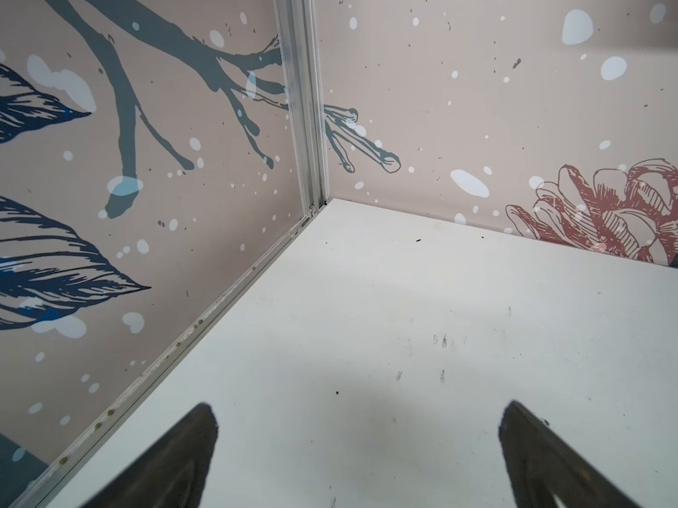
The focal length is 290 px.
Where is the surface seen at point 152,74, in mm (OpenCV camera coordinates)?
(-177, -160, 288)

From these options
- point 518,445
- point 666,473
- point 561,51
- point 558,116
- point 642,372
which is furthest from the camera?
point 558,116

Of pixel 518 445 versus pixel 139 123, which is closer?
pixel 518 445

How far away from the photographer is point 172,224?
13.46 inches

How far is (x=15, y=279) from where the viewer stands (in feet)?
0.779

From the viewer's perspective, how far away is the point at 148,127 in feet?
0.971

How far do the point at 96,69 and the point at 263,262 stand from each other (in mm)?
287

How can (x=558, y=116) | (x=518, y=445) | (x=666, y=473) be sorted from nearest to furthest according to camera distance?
1. (x=518, y=445)
2. (x=666, y=473)
3. (x=558, y=116)

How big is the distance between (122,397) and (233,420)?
15.9 cm

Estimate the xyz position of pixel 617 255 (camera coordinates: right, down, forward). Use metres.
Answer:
(0.406, 0.002, 0.406)

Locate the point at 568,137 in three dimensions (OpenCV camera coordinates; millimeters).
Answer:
(303, -144, 368)

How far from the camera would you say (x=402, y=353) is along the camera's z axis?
0.290 metres

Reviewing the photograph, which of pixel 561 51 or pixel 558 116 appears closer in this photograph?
pixel 561 51

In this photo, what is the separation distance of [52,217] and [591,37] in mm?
556

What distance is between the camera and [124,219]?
29.5cm

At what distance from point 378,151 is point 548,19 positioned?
260 millimetres

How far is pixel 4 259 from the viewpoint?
0.230 metres

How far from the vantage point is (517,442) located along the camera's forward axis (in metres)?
0.082

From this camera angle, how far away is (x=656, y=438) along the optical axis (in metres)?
0.219

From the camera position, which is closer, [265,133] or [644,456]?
[644,456]

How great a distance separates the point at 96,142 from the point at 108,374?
212mm

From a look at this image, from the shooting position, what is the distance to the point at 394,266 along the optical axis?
1.268 feet

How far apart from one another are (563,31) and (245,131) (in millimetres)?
404
